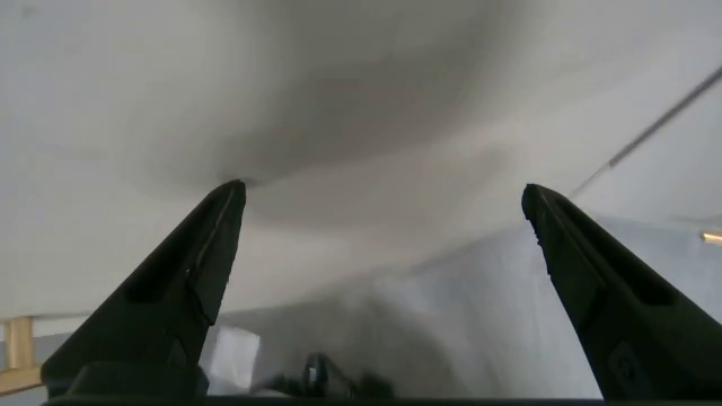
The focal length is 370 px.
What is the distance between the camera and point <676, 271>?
~58.3 centimeters
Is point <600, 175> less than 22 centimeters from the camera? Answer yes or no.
No
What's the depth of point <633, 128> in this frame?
~26.1 centimeters
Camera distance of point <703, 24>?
~16.6 centimeters
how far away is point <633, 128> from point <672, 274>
~47.7 centimeters
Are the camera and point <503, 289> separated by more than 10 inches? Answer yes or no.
Yes
